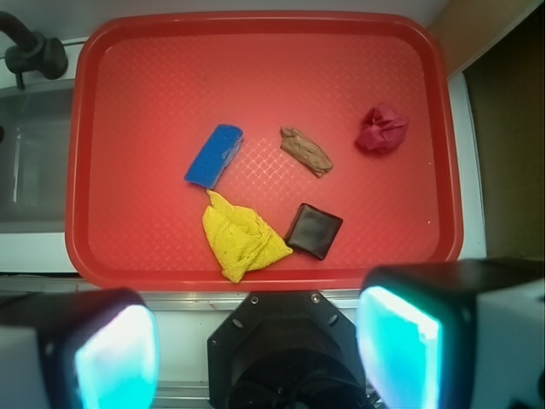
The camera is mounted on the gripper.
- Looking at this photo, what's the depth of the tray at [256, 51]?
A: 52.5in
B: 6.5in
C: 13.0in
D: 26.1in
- C: 13.0in
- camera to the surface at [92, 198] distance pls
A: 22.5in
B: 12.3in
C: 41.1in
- B: 12.3in
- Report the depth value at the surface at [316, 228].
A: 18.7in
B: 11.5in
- B: 11.5in
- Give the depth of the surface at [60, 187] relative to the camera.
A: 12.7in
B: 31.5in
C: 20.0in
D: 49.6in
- A: 12.7in
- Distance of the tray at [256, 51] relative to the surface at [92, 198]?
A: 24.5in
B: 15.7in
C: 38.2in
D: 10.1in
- D: 10.1in
